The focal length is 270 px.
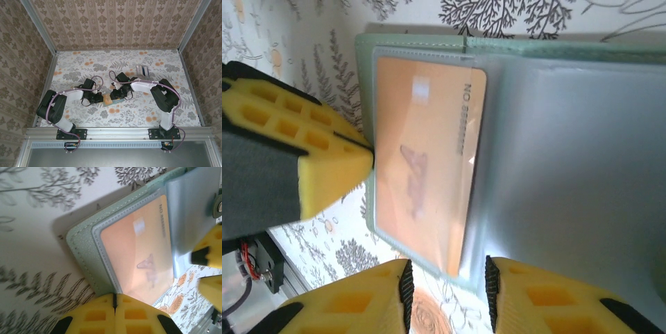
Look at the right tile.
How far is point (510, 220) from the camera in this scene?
10.0 centimetres

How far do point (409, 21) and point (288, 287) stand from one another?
32.5 cm

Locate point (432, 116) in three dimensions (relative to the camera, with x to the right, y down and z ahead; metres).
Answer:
(-0.005, -0.019, 0.103)

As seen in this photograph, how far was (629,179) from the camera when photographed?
7.6 cm

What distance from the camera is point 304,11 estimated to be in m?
0.149

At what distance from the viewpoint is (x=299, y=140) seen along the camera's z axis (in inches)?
4.19

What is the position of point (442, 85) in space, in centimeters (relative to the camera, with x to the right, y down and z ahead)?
(-0.1, -2.9, 9.8)

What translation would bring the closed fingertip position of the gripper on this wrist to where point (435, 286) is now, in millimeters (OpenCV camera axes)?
(-7, 28, 50)

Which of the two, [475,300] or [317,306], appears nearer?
[317,306]

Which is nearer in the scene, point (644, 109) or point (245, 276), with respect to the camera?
point (644, 109)

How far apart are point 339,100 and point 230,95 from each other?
0.184ft

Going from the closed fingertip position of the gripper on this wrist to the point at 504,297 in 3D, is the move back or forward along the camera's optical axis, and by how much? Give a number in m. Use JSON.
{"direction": "back", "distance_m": 0.023}

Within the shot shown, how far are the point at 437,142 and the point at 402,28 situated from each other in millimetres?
50

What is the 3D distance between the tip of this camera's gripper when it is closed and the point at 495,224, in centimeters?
2.5

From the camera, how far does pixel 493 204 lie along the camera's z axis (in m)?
0.102

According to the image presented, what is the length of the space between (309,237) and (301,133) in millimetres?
153

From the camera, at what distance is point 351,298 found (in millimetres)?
70

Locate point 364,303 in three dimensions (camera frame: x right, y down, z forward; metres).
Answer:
(-0.021, 0.035, 0.069)

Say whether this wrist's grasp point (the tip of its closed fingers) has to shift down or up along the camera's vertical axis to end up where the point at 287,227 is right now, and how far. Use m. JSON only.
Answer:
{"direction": "down", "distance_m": 0.022}

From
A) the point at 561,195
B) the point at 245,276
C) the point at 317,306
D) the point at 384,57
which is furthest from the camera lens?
the point at 245,276

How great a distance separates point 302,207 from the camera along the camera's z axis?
0.113m

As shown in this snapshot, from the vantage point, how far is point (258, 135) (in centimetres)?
9.5

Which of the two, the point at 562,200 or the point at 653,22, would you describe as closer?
the point at 653,22

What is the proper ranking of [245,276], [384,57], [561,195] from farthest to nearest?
[245,276]
[384,57]
[561,195]

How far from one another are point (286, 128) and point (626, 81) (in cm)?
12.0

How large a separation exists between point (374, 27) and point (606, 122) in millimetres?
103

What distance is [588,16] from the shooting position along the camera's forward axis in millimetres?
72
